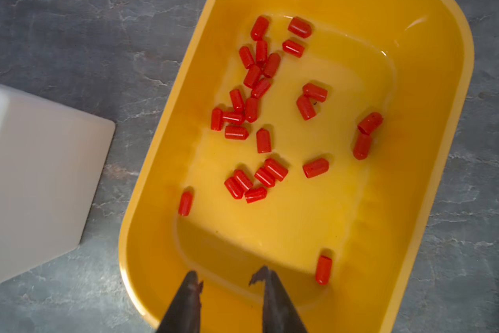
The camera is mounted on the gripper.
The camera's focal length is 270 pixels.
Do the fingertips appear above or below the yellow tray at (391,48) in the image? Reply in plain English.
The fingertips appear below the yellow tray at (391,48) in the image.
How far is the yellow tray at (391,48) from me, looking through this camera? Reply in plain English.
Along the camera's viewing axis, the yellow tray at (391,48) is 21.2 cm out.
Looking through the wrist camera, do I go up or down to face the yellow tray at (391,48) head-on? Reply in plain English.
Pointing the TCP at the yellow tray at (391,48) means moving it in the image up.
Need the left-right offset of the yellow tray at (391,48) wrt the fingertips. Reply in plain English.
The left/right gap between the gripper fingers and the yellow tray at (391,48) measures 12.7 cm to the right.
